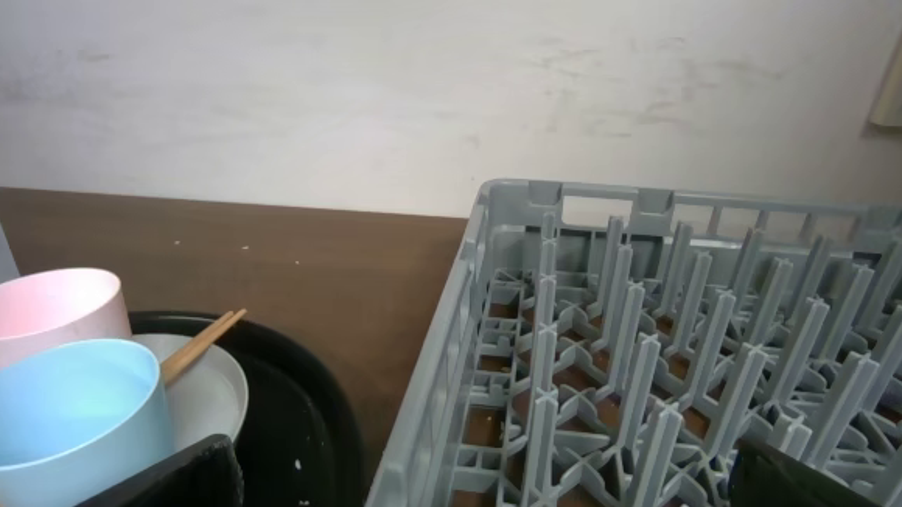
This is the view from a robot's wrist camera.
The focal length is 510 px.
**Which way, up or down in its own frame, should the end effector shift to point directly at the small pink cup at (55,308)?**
down

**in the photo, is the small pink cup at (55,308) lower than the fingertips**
no

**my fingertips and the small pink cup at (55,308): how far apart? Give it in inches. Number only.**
12.8

